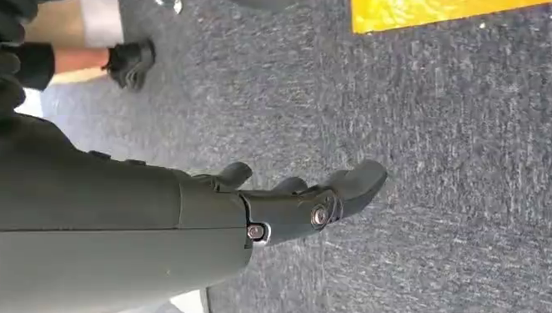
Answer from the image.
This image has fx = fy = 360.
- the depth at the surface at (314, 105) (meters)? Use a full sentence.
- In camera coordinates, the surface at (314, 105) has a depth of 0.762 m.
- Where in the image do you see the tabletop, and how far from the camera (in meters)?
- This photo doesn't show any tabletop.
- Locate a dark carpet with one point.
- (474, 194)
